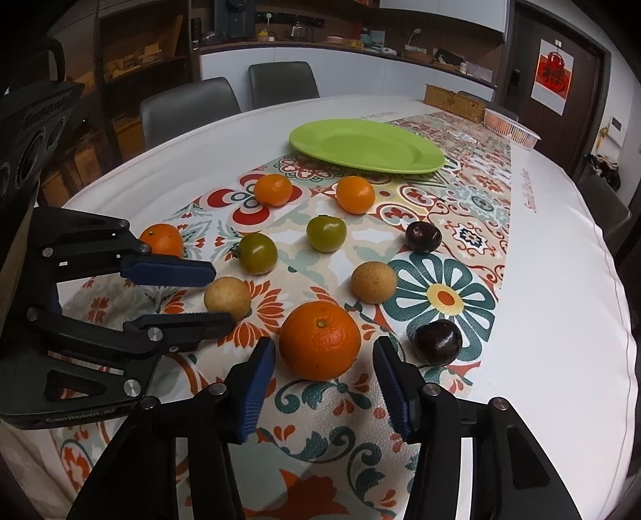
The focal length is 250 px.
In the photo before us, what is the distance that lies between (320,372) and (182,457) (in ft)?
0.293

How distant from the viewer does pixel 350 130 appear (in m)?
0.358

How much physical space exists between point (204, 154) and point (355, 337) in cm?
36.0

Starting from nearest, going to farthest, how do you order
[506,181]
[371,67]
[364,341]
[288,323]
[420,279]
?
[288,323] < [364,341] < [420,279] < [506,181] < [371,67]

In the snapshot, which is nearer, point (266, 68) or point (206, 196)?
point (206, 196)

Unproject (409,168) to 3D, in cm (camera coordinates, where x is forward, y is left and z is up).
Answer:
(25.4, -9.8, 12.4)

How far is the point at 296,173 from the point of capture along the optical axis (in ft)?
0.865

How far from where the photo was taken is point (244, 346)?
0.436ft

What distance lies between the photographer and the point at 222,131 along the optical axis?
1.298 feet

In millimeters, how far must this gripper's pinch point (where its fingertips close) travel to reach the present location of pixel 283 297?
44

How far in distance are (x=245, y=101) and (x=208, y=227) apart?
1.025 metres

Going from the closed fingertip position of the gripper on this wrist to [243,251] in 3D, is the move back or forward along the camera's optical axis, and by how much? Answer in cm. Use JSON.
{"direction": "forward", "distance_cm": 2.3}

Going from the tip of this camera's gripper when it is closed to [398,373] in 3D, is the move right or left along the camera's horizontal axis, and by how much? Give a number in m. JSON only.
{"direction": "right", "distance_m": 0.027}

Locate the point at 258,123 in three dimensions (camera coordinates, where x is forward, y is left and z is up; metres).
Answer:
(0.422, 0.134, 0.311)

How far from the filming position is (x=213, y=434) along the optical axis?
0.054 m

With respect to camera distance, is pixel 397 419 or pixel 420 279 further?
pixel 420 279

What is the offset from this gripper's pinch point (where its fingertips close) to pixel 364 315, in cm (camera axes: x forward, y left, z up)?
(2.1, -2.4, 1.2)

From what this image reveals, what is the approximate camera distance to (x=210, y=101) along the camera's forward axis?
26.26 inches

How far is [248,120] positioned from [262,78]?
667 mm

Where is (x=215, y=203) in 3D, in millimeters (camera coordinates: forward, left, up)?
(224, 110, 73)

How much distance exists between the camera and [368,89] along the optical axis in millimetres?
1449

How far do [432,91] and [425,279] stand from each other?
1027 millimetres

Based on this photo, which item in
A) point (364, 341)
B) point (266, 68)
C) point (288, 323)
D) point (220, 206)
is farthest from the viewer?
point (266, 68)

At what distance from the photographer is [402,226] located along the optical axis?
20.9cm

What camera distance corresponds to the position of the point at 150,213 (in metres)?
0.217

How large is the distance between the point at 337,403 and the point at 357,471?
0.039 meters

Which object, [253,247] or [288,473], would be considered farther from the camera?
[253,247]
